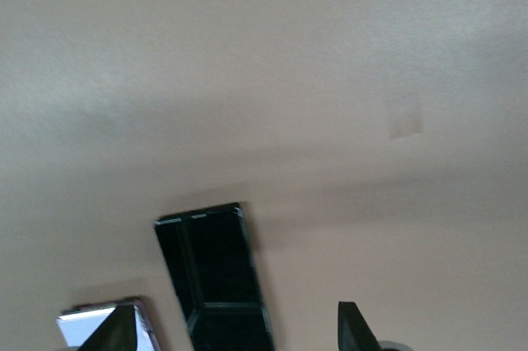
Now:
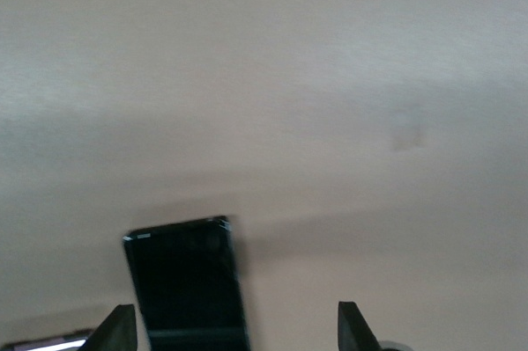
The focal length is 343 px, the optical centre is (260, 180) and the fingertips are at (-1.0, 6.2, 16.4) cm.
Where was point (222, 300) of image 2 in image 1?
[239, 277]
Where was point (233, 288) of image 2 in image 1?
[247, 266]
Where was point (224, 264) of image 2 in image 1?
[239, 245]
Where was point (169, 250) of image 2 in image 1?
[192, 232]
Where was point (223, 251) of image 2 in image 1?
[237, 234]
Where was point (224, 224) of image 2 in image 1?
[237, 211]
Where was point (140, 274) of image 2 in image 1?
[169, 252]
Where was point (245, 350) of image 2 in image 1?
[262, 323]
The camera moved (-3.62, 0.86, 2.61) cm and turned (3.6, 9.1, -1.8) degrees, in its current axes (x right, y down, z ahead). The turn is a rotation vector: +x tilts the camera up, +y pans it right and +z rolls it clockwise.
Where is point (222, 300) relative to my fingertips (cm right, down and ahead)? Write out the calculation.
Match in image 1: (239, 277)
Lens distortion: small
Without the rotation = (239, 277) rotated by (-3.6, -9.1, 1.8) degrees = (179, 302)
Parallax in x = 179 - 222 = -43 px
Pixels from centre = 179 - 260 = -81 px
Depth = (focal length × move right - pixels from centre × move ahead) / parallax = (343 × (-3.62) - (-81) × 2.61) / (-43) = (-1241.66 - (-211.41)) / (-43) = -1030.25 / (-43) = 24.0 cm
Right of the camera = (x - centre x) × depth / focal length = (222 - 260) × 24.0 / 343 = -2.7 cm
Down from the camera = (y - centre y) × depth / focal length = (300 - 180) × 24.0 / 343 = 8.4 cm
Offset = (right, down, depth) - fingertips = (-2.7, 8.4, 24.0) - (-1.0, 6.2, 16.4) = (-1.7, 2.2, 7.6) cm
Is that point where the fingertips would close? no
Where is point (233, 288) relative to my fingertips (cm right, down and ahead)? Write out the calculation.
Match in image 1: (247, 266)
Lens distortion: small
Without the rotation = (247, 266) rotated by (-3.6, -9.1, 1.8) degrees = (188, 290)
Parallax in x = 188 - 233 = -45 px
Pixels from centre = 188 - 260 = -72 px
Depth = (focal length × move right - pixels from centre × move ahead) / parallax = (343 × (-3.62) - (-72) × 2.61) / (-45) = (-1241.66 - (-187.92)) / (-45) = -1053.74 / (-45) = 23.4 cm
Right of the camera = (x - centre x) × depth / focal length = (233 - 260) × 23.4 / 343 = -1.8 cm
Down from the camera = (y - centre y) × depth / focal length = (288 - 180) × 23.4 / 343 = 7.4 cm
Offset = (right, down, depth) - fingertips = (-1.8, 7.4, 23.4) - (-1.0, 6.2, 16.4) = (-0.8, 1.2, 7.0) cm
Is that point where the fingertips would close? no
